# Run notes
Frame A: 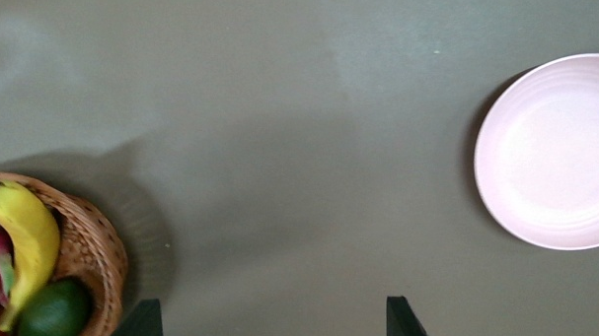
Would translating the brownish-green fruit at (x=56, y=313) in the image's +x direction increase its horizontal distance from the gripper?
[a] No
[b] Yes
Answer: a
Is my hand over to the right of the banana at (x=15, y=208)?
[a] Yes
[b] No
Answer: a
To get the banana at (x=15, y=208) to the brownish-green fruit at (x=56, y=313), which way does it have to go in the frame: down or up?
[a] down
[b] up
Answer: a
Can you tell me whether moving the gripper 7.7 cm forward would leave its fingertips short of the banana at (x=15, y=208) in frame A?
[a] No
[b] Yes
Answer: b
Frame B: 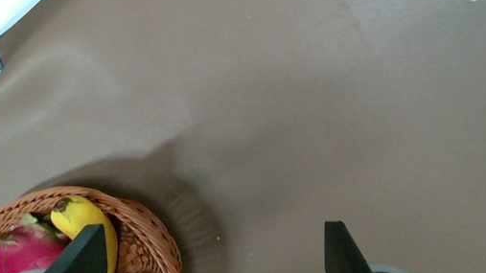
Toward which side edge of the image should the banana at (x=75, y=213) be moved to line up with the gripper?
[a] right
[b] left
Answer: a
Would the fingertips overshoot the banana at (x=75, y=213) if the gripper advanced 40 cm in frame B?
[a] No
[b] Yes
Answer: b
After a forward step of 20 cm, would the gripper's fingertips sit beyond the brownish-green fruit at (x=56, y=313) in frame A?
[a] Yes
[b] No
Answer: b
